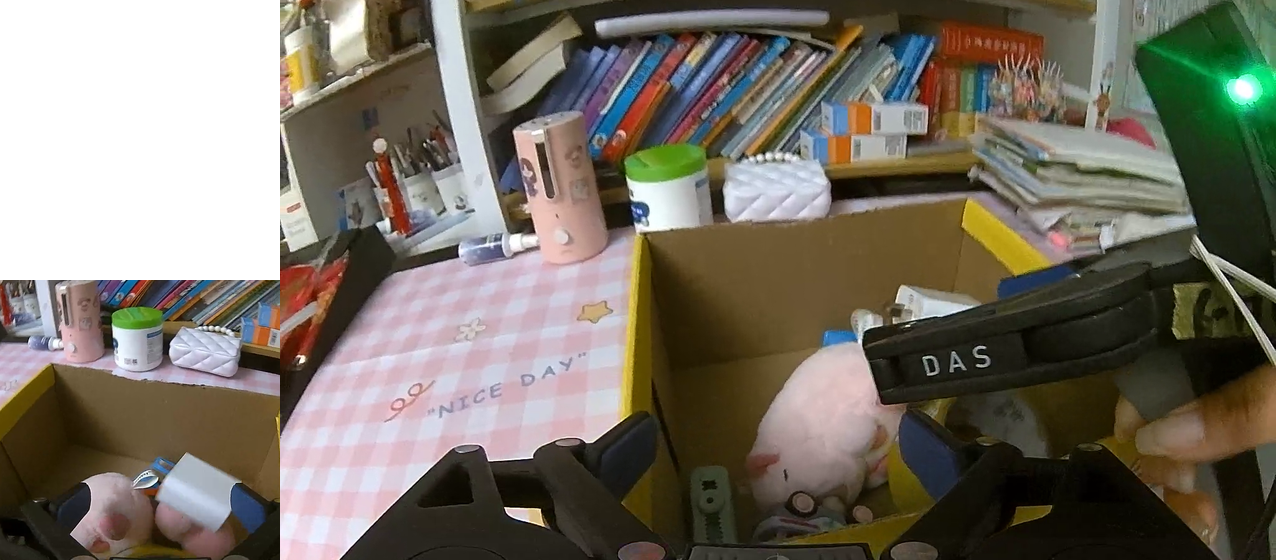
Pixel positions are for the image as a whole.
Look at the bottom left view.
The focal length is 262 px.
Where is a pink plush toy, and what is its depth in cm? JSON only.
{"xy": [113, 507], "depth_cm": 17.3}
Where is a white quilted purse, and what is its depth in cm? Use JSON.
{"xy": [205, 350], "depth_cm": 42.7}
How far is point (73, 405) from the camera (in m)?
0.276
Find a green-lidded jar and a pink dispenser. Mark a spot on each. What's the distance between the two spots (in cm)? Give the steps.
Green-lidded jar: pixel (138, 339), depth ≈ 42.4 cm
Pink dispenser: pixel (80, 322), depth ≈ 44.8 cm
Gap in the image plane ≈ 12.2 cm
Depth gap = 44.8 - 42.4 = 2.4 cm
Total distance = √(gap in the image plane² + depth gap²) = √(12.2² + 2.4²) = 12.4 cm
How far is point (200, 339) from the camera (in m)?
0.445
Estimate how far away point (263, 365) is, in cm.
50.3
